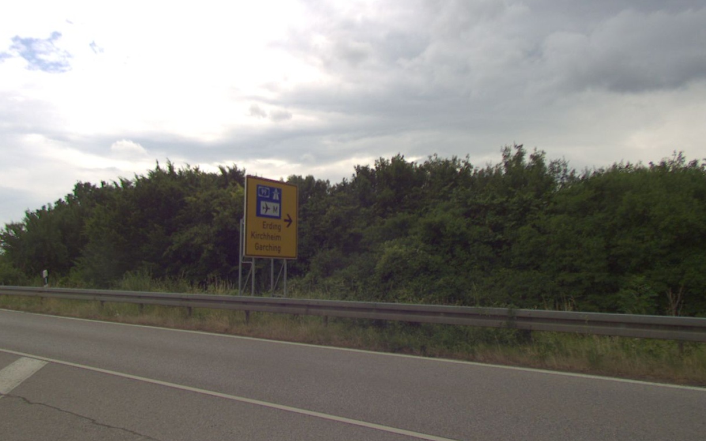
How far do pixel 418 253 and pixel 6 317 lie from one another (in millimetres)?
13404

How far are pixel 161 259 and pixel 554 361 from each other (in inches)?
816

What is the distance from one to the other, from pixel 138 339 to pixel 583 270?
41.7ft

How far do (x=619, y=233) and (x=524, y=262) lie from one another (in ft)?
9.35

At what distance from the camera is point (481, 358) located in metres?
8.87

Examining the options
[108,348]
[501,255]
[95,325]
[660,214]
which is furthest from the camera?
[501,255]

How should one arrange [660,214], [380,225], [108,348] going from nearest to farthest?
[108,348], [660,214], [380,225]

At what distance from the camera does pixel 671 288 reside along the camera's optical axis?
16515mm

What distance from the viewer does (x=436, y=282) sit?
19.8 meters

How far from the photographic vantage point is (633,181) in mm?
18799

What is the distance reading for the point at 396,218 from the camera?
80.8 ft

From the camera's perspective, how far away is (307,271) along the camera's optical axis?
23.8m

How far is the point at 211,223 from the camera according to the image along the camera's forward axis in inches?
1038

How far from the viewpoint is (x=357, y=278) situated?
2082 cm

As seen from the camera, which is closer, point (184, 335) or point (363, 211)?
point (184, 335)

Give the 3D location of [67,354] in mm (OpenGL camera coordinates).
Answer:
(-4755, -2162, -8951)

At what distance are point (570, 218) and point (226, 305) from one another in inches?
443

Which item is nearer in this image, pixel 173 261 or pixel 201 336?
pixel 201 336

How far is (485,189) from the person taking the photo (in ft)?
85.5

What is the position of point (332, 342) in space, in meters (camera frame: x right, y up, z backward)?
(-0.37, -2.15, -10.36)

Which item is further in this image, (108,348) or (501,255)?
(501,255)

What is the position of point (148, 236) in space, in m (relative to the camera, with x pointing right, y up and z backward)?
(-10.04, -0.75, -27.33)

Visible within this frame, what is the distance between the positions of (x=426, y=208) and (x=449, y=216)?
2.98 meters
